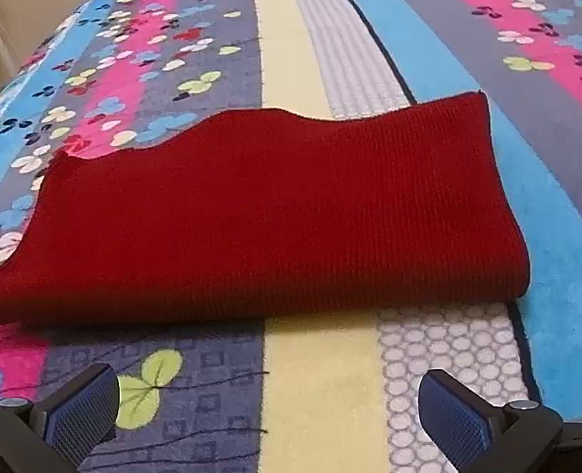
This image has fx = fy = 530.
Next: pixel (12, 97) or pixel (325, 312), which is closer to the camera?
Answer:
Pixel (325, 312) is nearer.
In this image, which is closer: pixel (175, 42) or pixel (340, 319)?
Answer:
Pixel (340, 319) is nearer.
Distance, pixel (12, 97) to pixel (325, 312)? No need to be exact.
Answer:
roughly 887mm
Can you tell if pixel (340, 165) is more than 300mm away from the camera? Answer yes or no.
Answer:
Yes.
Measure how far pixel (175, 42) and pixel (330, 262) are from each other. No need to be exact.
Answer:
roughly 774mm
